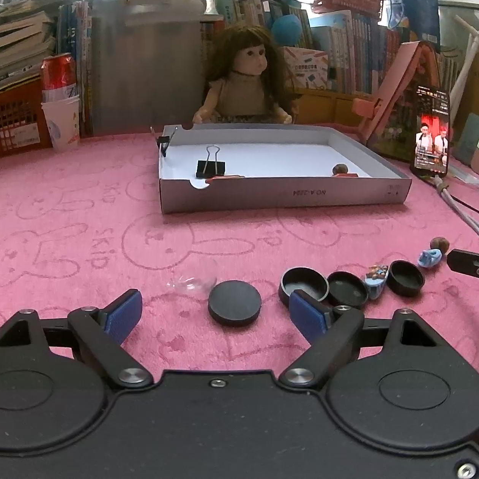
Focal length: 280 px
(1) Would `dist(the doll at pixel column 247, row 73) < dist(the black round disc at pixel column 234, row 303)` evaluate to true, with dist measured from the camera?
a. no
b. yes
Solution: a
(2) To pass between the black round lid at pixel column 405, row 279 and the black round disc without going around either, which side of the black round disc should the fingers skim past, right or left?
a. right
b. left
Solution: a
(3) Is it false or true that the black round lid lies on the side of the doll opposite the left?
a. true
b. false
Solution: a
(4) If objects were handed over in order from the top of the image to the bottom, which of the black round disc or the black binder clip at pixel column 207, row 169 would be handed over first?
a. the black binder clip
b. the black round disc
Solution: a
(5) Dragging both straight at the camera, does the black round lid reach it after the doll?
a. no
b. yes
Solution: a
